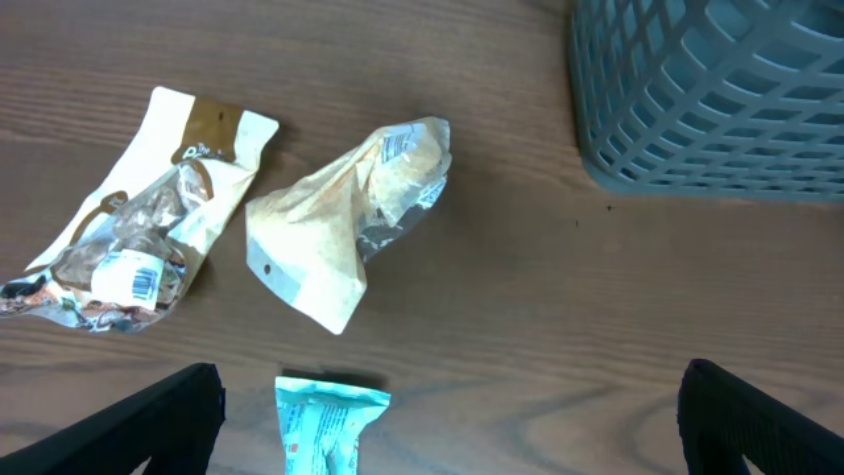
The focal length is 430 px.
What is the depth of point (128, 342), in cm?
33.3
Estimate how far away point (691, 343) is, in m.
0.374
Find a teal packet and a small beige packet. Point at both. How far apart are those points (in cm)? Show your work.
Teal packet: at (326, 409), depth ≈ 29.2 cm
Small beige packet: at (321, 224), depth ≈ 31.5 cm
Gap in the image plane ≈ 12.7 cm
Depth gap = 31.5 - 29.2 = 2.3 cm
Straight-line distance = √(gap in the image plane² + depth gap²) = √(12.7² + 2.3²) = 12.9 cm
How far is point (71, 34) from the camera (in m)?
0.417
